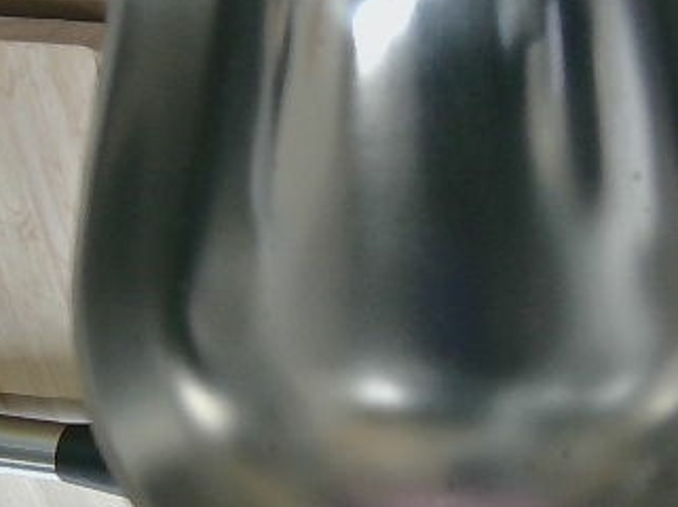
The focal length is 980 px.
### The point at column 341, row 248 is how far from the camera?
About 113 millimetres from the camera.

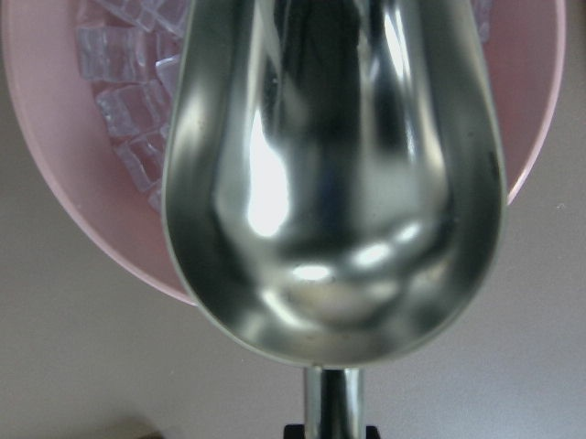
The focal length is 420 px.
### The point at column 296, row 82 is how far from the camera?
About 142 millimetres from the camera.

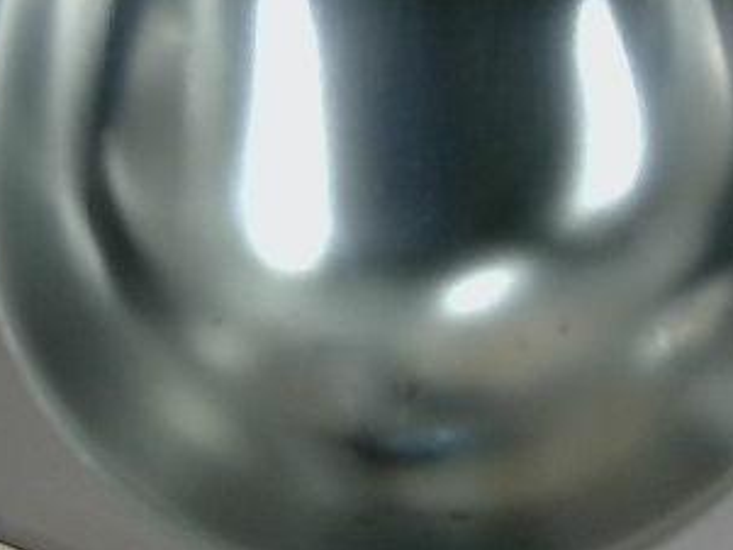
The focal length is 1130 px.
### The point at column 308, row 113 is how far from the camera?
About 111 millimetres from the camera.

